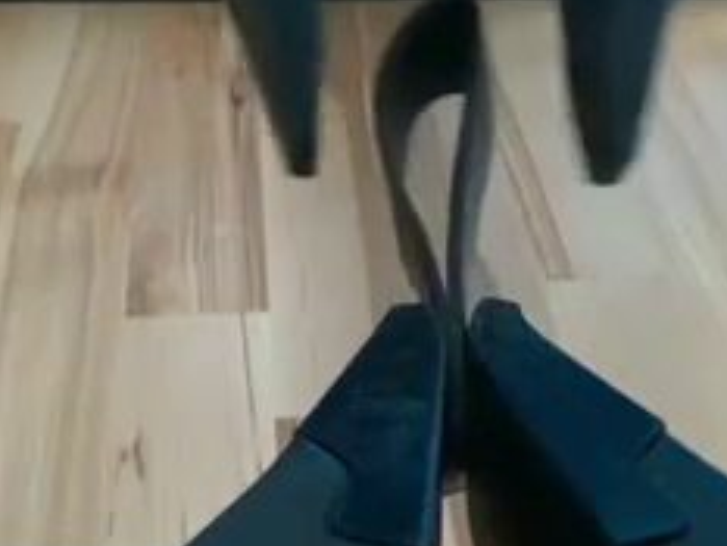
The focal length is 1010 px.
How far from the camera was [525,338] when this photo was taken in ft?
0.313

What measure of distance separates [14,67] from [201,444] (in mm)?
194

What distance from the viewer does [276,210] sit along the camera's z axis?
1.131 feet

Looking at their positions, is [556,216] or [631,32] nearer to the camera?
[631,32]

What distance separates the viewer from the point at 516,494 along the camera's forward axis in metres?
0.080

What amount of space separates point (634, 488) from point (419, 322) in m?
0.035

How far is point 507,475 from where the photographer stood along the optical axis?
0.268ft

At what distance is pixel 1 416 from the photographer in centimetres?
28.2

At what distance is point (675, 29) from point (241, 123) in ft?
0.658

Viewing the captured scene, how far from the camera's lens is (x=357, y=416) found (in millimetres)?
78

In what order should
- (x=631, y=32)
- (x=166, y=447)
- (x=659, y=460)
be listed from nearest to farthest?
(x=659, y=460) → (x=631, y=32) → (x=166, y=447)

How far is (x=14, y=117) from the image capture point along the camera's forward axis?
37.1 cm

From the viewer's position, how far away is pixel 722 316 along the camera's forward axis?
1.061ft

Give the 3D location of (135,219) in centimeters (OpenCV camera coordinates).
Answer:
(-7.6, -1.8, 33.9)

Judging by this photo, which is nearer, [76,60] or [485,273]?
[485,273]

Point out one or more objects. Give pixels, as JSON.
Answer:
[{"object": "black rubber band", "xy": [419, 110]}]

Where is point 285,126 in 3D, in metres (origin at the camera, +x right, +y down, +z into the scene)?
(-0.010, -0.018, 0.124)

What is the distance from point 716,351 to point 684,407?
1.02 inches
